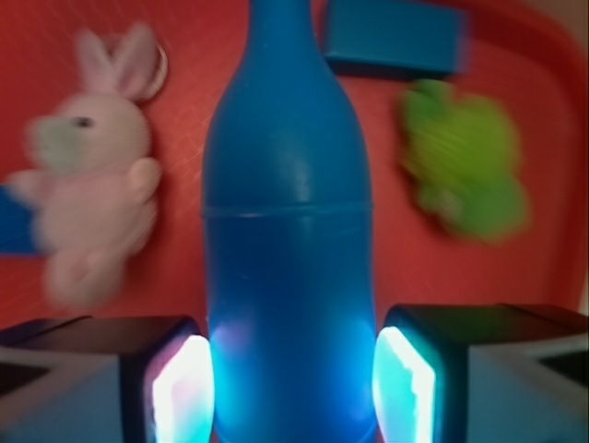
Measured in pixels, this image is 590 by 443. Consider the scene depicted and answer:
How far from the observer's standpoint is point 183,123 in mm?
126

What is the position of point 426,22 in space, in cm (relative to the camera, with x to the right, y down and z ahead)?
(6.3, -8.7, 12.3)

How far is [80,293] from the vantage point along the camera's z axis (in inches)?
4.18

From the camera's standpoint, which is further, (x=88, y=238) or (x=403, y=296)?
(x=403, y=296)

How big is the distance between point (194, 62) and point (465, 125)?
0.117m

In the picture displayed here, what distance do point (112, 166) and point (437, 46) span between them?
14.1 centimetres

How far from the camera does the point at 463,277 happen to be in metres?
0.152

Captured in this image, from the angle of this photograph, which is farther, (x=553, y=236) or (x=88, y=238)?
(x=553, y=236)

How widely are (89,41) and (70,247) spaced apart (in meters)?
0.081

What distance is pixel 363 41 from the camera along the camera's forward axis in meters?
0.121

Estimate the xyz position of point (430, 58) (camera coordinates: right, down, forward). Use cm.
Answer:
(6.4, -7.2, 12.5)

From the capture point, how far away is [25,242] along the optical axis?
0.361 ft

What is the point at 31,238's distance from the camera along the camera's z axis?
0.110 m

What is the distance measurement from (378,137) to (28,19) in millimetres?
160

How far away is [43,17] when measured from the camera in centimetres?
11.2

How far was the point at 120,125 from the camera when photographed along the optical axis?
10.7 cm

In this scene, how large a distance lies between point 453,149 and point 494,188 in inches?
1.00

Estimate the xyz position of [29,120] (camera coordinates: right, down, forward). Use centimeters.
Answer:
(-10.4, -4.4, 11.6)

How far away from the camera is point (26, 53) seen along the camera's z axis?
4.47 inches

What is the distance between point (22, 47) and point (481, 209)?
0.681ft
